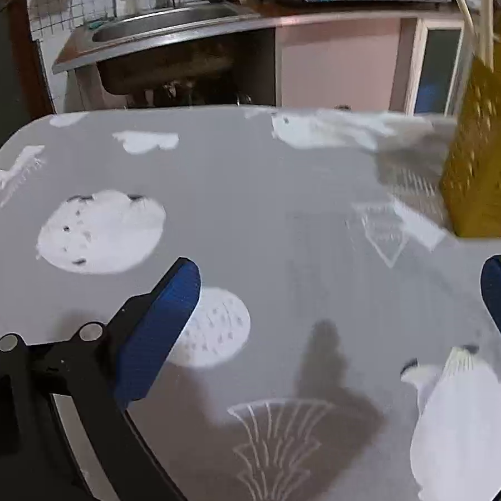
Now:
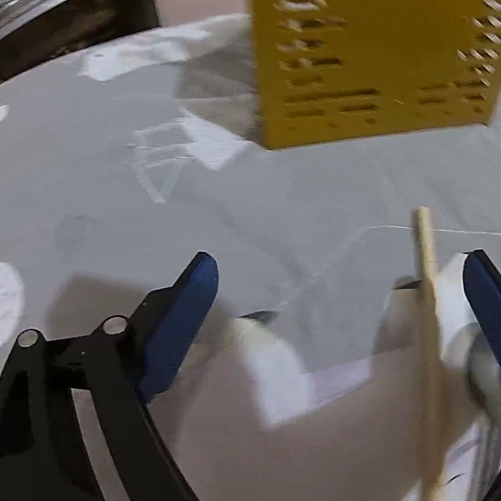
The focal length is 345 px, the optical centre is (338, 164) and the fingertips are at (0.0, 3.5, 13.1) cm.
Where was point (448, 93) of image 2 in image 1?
out of view
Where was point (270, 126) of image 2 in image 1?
[469, 222]
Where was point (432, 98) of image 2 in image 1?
out of view
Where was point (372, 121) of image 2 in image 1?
out of view
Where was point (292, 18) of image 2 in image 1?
out of view
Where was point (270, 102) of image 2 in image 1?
[477, 207]
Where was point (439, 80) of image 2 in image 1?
out of view
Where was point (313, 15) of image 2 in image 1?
out of view
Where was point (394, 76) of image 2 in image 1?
out of view
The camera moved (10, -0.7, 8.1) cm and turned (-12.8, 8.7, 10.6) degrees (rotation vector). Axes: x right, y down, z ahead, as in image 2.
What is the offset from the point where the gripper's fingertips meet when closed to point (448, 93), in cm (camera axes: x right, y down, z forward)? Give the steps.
Match in image 1: out of view, so can't triangulate
Estimated depth ~ 19.4 cm
Right of the camera ~ 6.5 cm
Down from the camera ~ -4.2 cm
From the fingertips = (right, down, depth) - fingertips = (6.5, -4.2, 19.4) - (0.0, 3.5, 13.1) = (6.5, -7.7, 6.3) cm
Between the fingers? no
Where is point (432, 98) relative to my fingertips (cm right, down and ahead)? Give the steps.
Match in image 1: out of view, so can't triangulate
Estimated depth ~ 19.6 cm
Right of the camera ~ 5.5 cm
Down from the camera ~ -3.9 cm
From the fingertips = (right, down, depth) - fingertips = (5.5, -3.9, 19.6) - (0.0, 3.5, 13.1) = (5.5, -7.4, 6.5) cm
Between the fingers? no
